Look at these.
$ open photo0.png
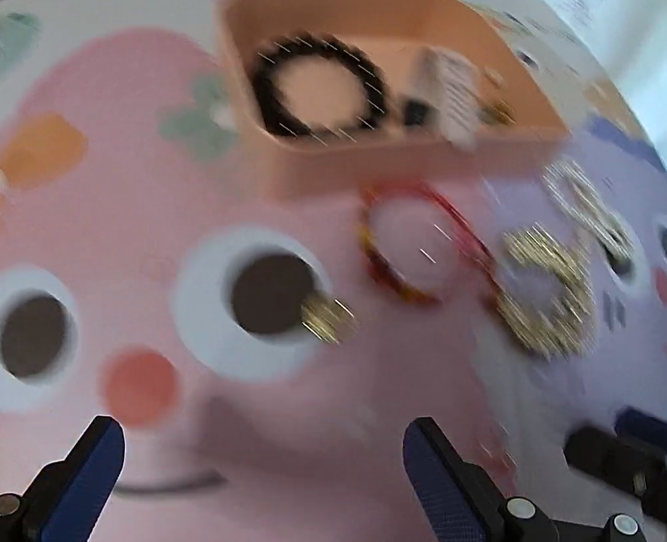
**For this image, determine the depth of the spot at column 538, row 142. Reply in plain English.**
The z-distance from the camera to the spot at column 538, row 142 is 19.6 cm.

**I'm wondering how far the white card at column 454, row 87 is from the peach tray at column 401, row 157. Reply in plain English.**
The actual distance between the peach tray at column 401, row 157 and the white card at column 454, row 87 is close to 4.5 cm.

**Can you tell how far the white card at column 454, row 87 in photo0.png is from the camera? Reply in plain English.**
The distance between the lens and the white card at column 454, row 87 in photo0.png is 17.4 cm.

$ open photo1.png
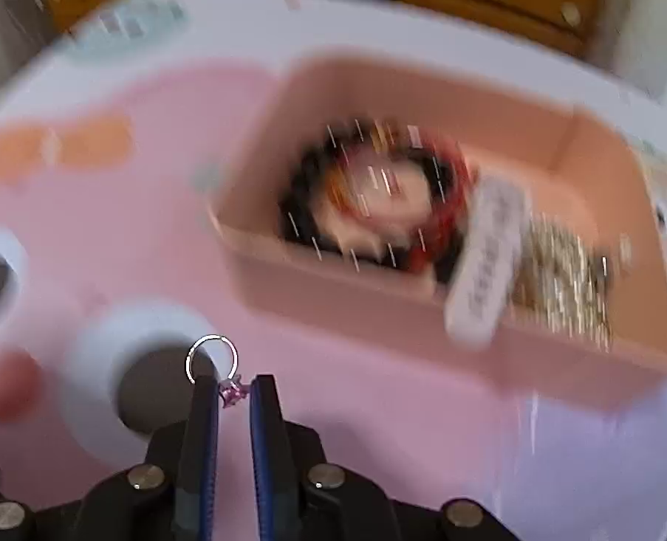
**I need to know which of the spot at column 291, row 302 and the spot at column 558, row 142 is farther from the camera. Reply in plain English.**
Between the spot at column 291, row 302 and the spot at column 558, row 142, the greater distance from the camera belongs to the spot at column 558, row 142.

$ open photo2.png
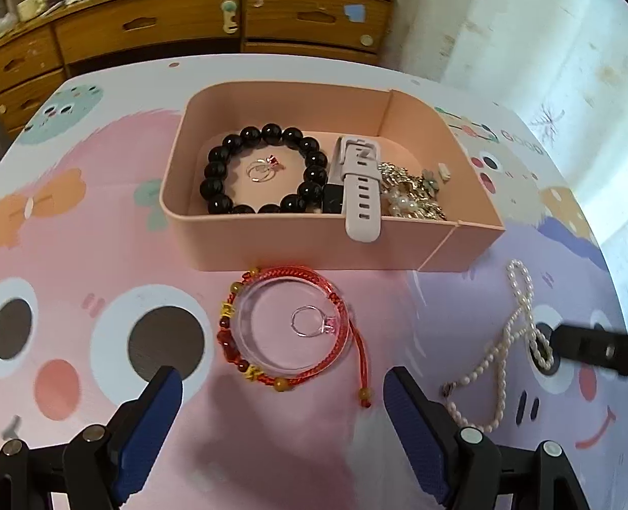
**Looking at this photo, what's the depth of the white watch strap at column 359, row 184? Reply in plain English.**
By my estimate, the white watch strap at column 359, row 184 is 13.8 cm from the camera.

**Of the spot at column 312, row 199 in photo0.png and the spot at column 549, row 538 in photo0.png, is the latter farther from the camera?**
no

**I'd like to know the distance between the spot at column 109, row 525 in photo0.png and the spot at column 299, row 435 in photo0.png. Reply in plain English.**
The Euclidean distance from the spot at column 109, row 525 in photo0.png to the spot at column 299, row 435 in photo0.png measures 9.0 cm.

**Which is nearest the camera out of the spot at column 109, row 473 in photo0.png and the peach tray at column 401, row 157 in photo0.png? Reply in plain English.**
Between the spot at column 109, row 473 in photo0.png and the peach tray at column 401, row 157 in photo0.png, the one that comes first in depth is the spot at column 109, row 473 in photo0.png.

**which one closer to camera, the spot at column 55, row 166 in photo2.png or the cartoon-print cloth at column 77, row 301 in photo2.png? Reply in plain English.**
Of the cartoon-print cloth at column 77, row 301 in photo2.png and the spot at column 55, row 166 in photo2.png, the one nearer the lens is the cartoon-print cloth at column 77, row 301 in photo2.png.

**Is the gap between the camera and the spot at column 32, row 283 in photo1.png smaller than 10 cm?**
no

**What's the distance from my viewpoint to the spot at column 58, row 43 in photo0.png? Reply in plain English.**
The spot at column 58, row 43 in photo0.png sits 21.0 cm from the camera.

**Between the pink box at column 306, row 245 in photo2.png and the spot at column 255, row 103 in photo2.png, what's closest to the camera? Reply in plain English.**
Comparing how far the pink box at column 306, row 245 in photo2.png and the spot at column 255, row 103 in photo2.png are from the camera, the nearer is the pink box at column 306, row 245 in photo2.png.

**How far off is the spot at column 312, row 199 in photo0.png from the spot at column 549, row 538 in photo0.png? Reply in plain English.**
Measured in 3D, the distance from the spot at column 549, row 538 in photo0.png to the spot at column 312, row 199 in photo0.png is 16.8 cm.

